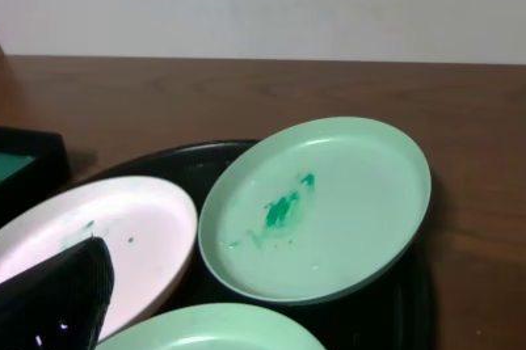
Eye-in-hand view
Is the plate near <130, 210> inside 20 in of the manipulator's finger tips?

yep

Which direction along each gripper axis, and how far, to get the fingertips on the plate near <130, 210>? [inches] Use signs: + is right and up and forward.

(-6.6, -6.4, 9.5)

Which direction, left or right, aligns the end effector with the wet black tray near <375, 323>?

right

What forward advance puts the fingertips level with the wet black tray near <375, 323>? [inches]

4.5

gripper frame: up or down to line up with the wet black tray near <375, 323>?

down

